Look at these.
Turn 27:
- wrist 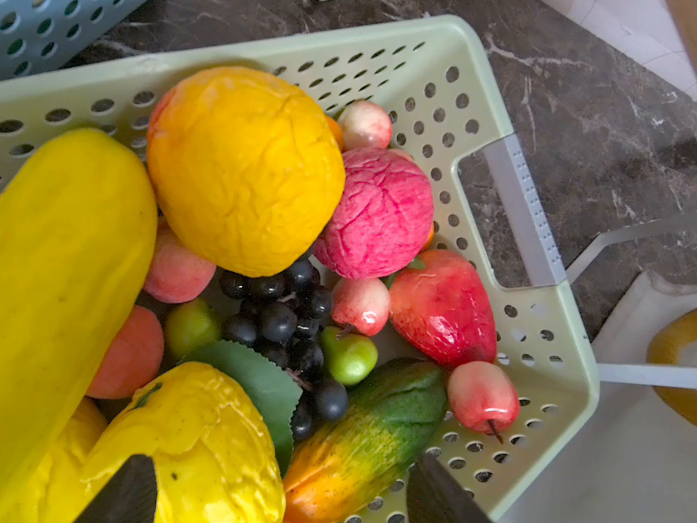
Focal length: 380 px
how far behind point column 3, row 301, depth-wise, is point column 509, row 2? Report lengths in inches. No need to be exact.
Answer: 12 inches.
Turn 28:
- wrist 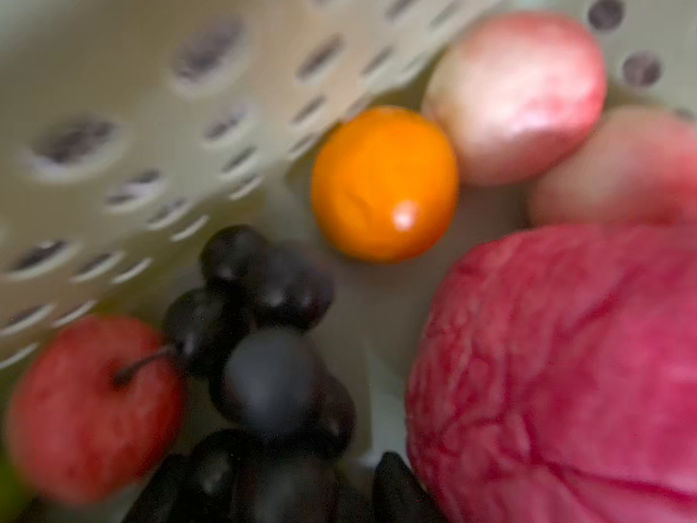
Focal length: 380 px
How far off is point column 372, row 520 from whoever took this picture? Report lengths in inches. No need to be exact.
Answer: Approximately 3 inches.
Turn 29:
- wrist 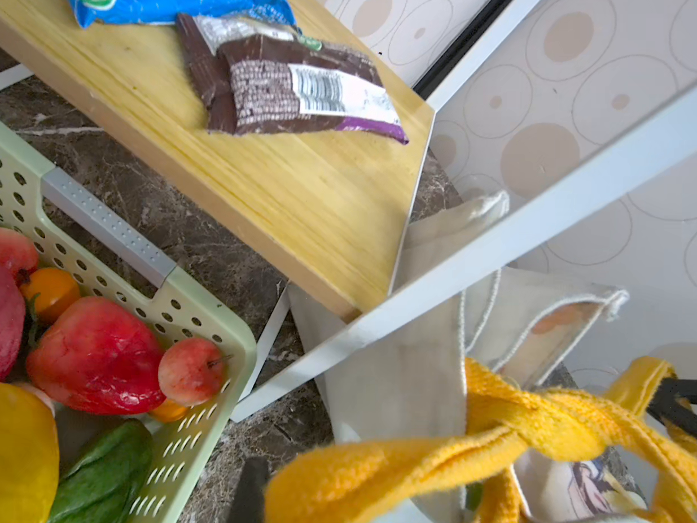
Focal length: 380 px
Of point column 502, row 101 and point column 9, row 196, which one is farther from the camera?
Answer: The farther one is point column 502, row 101.
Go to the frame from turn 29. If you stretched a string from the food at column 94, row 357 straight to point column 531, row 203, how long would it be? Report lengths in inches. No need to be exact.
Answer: Roughly 8 inches in a straight line.
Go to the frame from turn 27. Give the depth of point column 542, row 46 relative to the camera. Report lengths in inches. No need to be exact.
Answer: Somewhere near 16 inches.
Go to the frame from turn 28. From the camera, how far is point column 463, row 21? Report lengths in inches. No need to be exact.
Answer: About 3 inches.
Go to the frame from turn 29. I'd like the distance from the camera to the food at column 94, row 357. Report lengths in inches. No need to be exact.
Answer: Its depth is about 7 inches.
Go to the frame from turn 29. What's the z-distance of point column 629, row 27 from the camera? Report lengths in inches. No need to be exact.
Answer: It's 22 inches away.
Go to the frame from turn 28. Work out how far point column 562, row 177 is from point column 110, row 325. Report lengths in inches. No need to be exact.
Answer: roughly 4 inches
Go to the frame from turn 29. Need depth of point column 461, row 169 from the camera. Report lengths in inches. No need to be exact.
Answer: It's roughly 28 inches from the lens.
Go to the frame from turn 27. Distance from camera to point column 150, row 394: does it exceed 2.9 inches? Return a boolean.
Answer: true
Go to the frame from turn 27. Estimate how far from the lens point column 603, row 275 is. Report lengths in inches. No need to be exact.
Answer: Estimated at 16 inches.
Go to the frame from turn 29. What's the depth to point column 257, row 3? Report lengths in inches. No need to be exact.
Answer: 7 inches from the camera.
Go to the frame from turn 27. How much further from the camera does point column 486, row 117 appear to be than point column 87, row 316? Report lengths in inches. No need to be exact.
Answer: Depth difference is 5 inches.
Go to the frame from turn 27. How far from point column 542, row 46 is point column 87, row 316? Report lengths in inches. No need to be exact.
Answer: Around 18 inches.
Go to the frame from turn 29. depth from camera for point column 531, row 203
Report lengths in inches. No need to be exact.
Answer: 4 inches or so.
